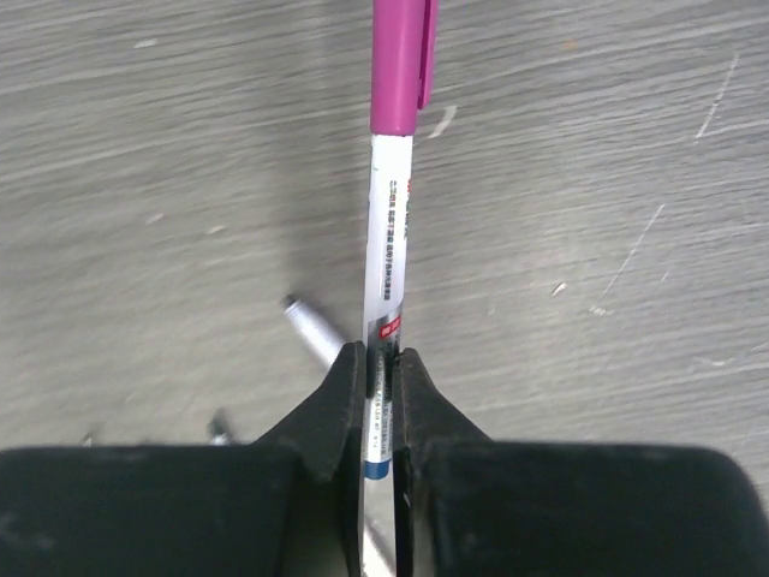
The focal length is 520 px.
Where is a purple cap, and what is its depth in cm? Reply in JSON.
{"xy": [404, 95], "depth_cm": 11.5}
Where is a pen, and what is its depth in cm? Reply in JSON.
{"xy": [382, 279], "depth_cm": 13.0}
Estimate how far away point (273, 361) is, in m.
0.198
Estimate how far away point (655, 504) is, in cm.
3.2
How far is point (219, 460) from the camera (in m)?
0.034
